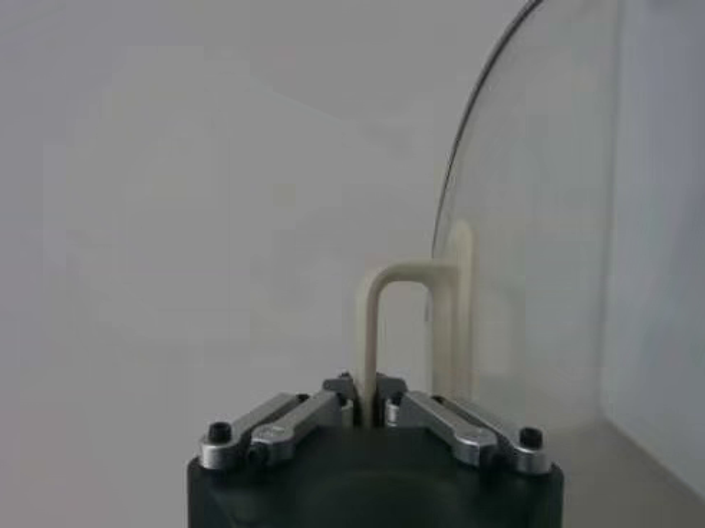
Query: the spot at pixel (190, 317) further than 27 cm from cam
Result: yes
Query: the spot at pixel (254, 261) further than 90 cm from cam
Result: no
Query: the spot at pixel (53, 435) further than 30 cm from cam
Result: yes
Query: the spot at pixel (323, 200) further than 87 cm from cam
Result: no
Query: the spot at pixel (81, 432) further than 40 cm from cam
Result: yes
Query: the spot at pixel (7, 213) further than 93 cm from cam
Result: no
